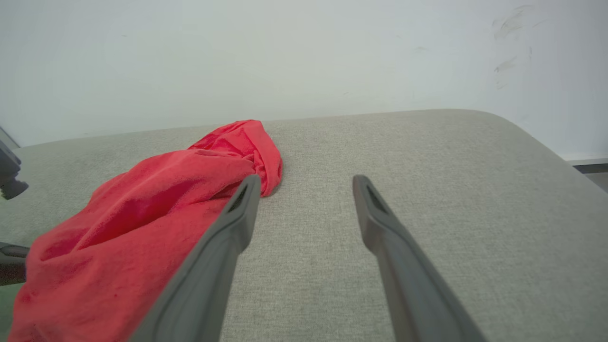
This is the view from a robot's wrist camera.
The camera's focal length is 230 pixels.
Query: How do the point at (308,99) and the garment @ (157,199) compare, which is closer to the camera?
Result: garment @ (157,199)
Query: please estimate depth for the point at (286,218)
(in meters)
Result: 0.24
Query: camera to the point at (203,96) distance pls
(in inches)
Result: 23
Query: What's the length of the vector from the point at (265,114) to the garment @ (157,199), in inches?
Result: 17
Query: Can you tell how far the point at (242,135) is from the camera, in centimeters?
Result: 31
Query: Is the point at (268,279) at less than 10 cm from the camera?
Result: No.
